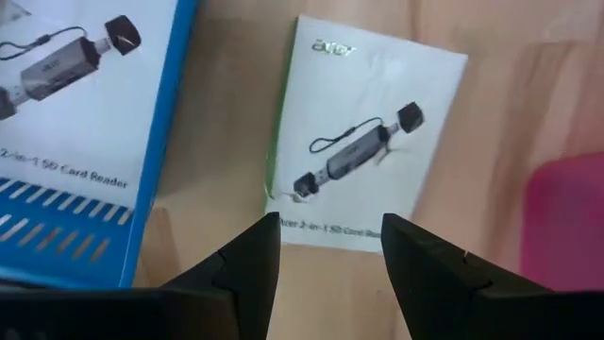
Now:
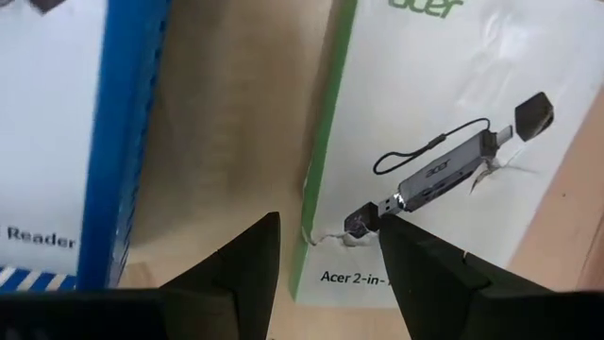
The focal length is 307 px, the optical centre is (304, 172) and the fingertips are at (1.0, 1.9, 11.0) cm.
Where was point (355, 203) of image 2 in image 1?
[299, 172]
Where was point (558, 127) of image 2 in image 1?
[428, 124]
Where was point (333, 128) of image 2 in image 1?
[282, 123]
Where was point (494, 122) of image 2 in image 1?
[385, 120]
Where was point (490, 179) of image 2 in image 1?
[389, 158]
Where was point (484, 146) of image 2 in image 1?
[380, 136]
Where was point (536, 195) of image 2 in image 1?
[422, 171]
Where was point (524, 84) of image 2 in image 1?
[402, 96]
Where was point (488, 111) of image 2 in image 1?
[380, 113]
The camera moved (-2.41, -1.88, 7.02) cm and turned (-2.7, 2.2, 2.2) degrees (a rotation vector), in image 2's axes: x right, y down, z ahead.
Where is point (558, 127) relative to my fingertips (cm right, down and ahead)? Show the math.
Same point in image 1: (428, 124)
Lens distortion: small
Without the rotation = (428, 124) rotated by (2.7, -2.2, -2.2) degrees = (413, 105)
Disparity in x = 413 - 558 = -145 px
Pixels from centre = 413 - 304 = 109 px
Depth = (focal length * move right - pixels from centre * move ahead) / disparity = (307 * (-2.41) - 109 * 7.02) / (-145) = (-739.87 - 765.18) / (-145) = -1505.05 / (-145) = 10.4 cm
Right of the camera: about 8.8 cm
Down from the camera: about -1.5 cm
Offset = (right, down, depth) - fingertips = (8.8, -1.5, 10.4) - (1.0, 1.9, 11.0) = (7.8, -3.4, -0.6) cm
Between the fingers? no
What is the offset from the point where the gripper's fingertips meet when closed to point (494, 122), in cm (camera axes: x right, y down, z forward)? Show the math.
Same point in image 1: (385, 120)
Lens distortion: small
Without the rotation = (385, 120) rotated by (2.7, -2.2, -2.2) degrees = (371, 103)
Disparity in x = 371 - 494 = -123 px
Pixels from centre = 371 - 304 = 67 px
Depth = (focal length * move right - pixels from centre * move ahead) / disparity = (307 * (-2.41) - 67 * 7.02) / (-123) = (-739.87 - 470.34) / (-123) = -1210.21 / (-123) = 9.8 cm
Right of the camera = (x - centre x) * depth / focal length = (494 - 304) * 9.8 / 307 = 6.1 cm
Down from the camera = (y - centre y) * depth / focal length = (122 - 172) * 9.8 / 307 = -1.6 cm
Offset = (right, down, depth) - fingertips = (6.1, -1.6, 9.8) - (1.0, 1.9, 11.0) = (5.1, -3.5, -1.2) cm
Between the fingers? no
